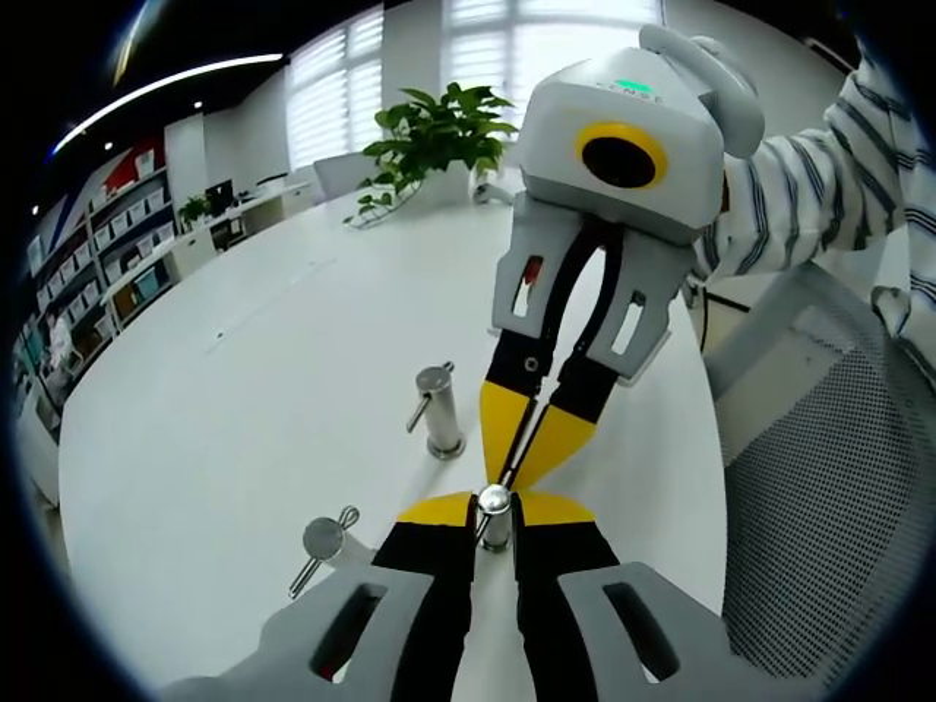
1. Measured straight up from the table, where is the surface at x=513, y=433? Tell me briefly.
Its height is 76 millimeters.
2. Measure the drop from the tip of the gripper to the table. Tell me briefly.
The drop is 61 millimeters.
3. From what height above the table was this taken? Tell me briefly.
It's 180 millimeters up.
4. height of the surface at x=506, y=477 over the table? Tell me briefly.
It's 58 millimeters up.
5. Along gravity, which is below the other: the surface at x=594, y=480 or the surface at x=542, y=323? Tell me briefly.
It's the surface at x=594, y=480.
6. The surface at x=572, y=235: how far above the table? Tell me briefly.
Its height is 142 millimeters.
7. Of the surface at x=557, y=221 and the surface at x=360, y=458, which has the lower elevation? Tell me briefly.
The surface at x=360, y=458 is lower.
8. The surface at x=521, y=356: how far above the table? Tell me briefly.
It's 100 millimeters up.
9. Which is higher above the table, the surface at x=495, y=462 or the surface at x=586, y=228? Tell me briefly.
The surface at x=586, y=228 is higher.
